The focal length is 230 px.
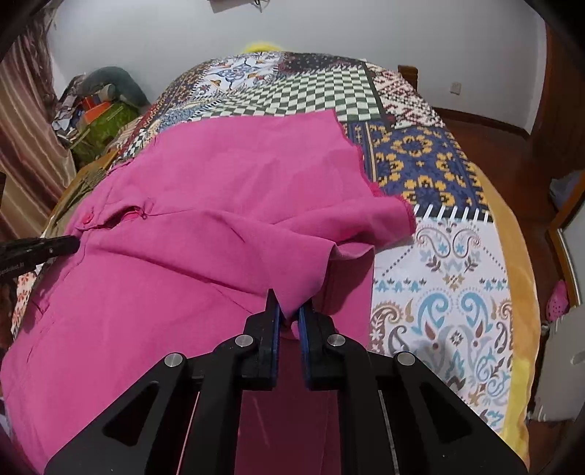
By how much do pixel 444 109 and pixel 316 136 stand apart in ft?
5.162

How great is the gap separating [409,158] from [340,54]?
1.284 meters

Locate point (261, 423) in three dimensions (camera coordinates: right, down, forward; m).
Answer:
(-0.011, 0.088, 0.083)

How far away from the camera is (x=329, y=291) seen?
0.117m

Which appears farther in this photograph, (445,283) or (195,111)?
(195,111)

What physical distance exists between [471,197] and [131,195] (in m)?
0.287

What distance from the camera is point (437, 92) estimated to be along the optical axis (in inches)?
38.36

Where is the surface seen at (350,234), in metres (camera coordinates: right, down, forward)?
(0.034, -0.004, 0.114)

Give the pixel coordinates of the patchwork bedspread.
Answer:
(439,256)

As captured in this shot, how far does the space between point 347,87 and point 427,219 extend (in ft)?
0.879

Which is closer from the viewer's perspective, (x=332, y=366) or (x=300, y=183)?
(x=332, y=366)

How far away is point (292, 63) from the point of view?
38.5 cm

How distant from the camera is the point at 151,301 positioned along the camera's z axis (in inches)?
4.58

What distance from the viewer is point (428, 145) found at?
16.4 centimetres

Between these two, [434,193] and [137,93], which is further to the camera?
[137,93]

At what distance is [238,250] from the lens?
0.400ft

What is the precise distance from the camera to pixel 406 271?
120mm

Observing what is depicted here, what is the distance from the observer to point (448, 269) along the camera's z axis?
4.32 inches
